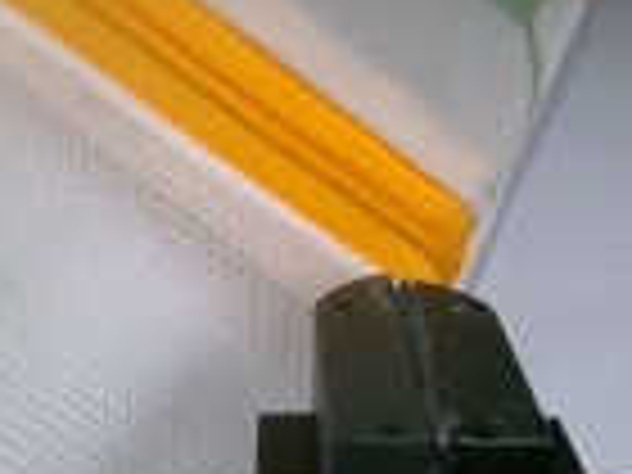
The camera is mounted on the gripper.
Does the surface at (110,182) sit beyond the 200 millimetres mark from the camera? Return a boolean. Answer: False
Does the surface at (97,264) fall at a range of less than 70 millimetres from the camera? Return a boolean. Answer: False
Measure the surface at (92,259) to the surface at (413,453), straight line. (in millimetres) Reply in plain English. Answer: The real-world distance between the surface at (92,259) and the surface at (413,453) is approximately 54 millimetres.
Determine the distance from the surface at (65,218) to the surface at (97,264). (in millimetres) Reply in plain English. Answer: From the surface at (65,218) to the surface at (97,264) it is 7 millimetres.
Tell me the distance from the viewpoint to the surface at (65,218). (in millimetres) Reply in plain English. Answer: From where the picture was taken, the surface at (65,218) is about 118 millimetres away.
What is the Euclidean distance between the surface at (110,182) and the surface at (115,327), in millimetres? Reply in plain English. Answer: The straight-line distance between the surface at (110,182) and the surface at (115,327) is 20 millimetres.
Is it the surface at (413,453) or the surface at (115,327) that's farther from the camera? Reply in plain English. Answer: Comparing the surface at (115,327) and the surface at (413,453), the more distant object is the surface at (115,327).
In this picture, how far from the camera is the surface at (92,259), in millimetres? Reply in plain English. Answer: Relative to the camera, the surface at (92,259) sits at a depth of 116 millimetres.
